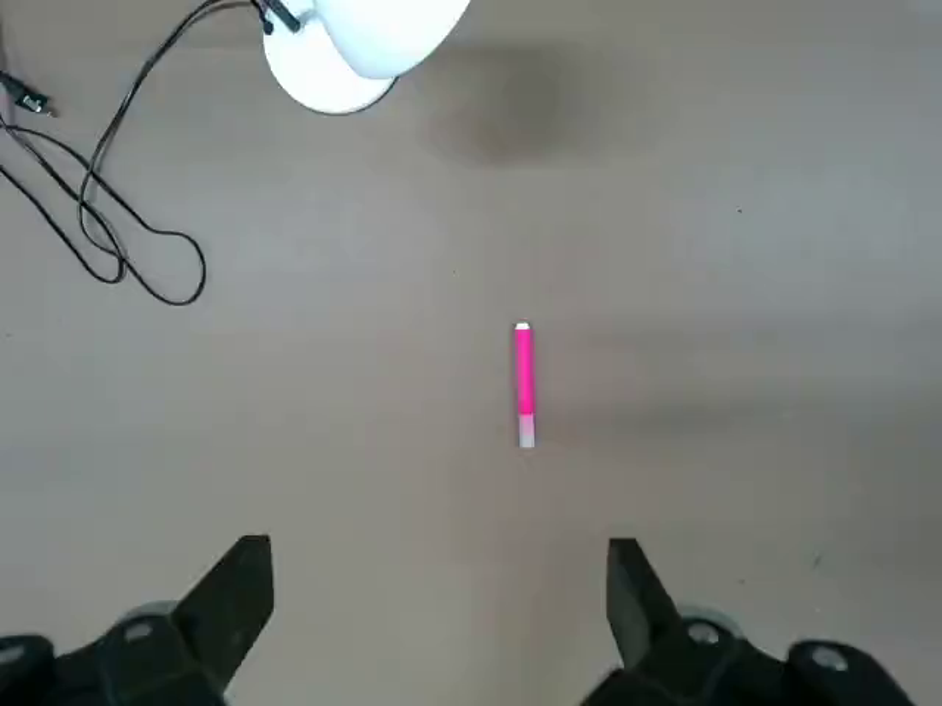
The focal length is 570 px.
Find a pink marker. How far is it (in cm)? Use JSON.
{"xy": [521, 334], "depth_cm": 59.8}
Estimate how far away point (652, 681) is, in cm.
7.8
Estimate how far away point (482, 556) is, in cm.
64.0
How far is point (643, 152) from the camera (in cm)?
57.9
